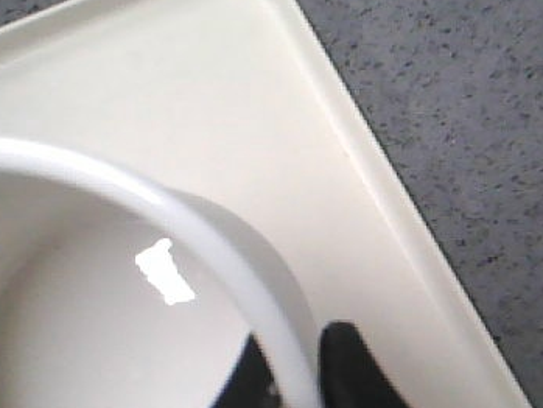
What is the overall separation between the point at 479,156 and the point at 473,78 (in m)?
0.034

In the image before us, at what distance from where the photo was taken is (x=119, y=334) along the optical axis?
18.1 cm

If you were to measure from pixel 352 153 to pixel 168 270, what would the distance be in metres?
0.134

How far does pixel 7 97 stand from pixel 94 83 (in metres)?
0.034

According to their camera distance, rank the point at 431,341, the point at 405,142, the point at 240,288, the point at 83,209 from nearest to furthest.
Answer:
the point at 240,288
the point at 83,209
the point at 431,341
the point at 405,142

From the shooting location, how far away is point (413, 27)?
32.0 centimetres

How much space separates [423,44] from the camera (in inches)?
12.50

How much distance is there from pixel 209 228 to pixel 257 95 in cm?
21.6

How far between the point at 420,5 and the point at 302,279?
0.422 ft

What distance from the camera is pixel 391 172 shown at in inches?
11.32

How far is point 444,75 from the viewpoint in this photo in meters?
0.314

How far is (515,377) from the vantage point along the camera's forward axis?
28.1 centimetres

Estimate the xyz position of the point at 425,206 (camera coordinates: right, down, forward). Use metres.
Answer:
(0.060, 0.001, 0.298)

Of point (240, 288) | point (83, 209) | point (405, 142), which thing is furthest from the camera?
point (405, 142)

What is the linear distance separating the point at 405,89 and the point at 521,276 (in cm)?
8.7

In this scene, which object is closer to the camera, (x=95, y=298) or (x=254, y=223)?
(x=95, y=298)

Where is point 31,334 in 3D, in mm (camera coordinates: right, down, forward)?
(-54, 29, 178)

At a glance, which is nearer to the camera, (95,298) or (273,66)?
(95,298)

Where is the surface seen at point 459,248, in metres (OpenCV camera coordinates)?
(0.072, 0.017, 0.294)

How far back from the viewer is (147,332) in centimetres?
18.2

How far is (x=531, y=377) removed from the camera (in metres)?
0.281

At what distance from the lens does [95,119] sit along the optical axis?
306 mm

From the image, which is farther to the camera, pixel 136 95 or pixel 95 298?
pixel 136 95
